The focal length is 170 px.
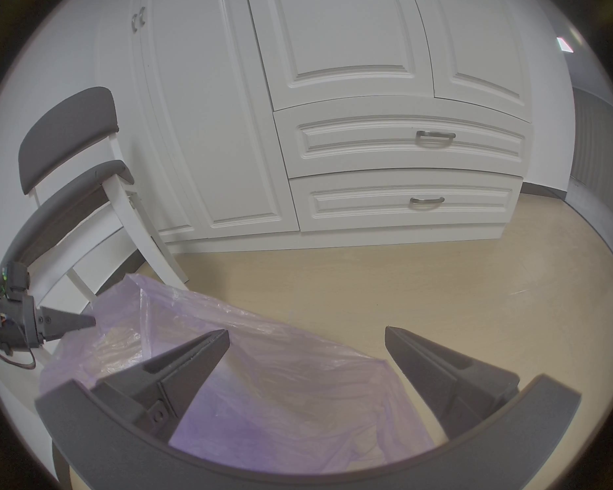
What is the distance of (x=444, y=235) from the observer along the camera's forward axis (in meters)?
0.49

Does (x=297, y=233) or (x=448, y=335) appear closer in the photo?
(x=448, y=335)

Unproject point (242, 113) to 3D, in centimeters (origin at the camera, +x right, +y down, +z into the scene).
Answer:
(-16.6, -34.3, 36.2)

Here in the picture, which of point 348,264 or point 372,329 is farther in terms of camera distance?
point 348,264

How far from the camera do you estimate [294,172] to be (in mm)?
447

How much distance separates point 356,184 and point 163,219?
32.19 inches

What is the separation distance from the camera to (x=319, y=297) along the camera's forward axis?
447 mm

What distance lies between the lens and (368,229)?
533 millimetres

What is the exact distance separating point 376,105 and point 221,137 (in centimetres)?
41.5

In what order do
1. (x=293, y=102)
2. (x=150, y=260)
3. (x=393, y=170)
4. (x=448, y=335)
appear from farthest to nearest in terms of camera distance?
(x=393, y=170)
(x=293, y=102)
(x=448, y=335)
(x=150, y=260)

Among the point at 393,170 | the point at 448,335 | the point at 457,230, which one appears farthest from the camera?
the point at 457,230

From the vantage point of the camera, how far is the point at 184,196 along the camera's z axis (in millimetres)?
542

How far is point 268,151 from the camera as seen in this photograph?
1.380 feet

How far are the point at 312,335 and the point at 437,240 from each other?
52.1 centimetres

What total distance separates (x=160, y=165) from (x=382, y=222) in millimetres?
806

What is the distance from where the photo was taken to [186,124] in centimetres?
38.1

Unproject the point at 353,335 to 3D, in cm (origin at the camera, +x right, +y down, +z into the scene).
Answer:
(10.5, 20.0, 34.3)

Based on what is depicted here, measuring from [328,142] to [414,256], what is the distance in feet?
1.40

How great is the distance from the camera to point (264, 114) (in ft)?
1.18

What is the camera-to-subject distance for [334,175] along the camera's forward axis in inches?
17.33

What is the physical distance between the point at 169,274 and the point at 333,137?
1.492 ft

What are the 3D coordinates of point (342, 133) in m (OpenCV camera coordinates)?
(0.088, -0.270, 0.367)

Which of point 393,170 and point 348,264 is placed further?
point 348,264
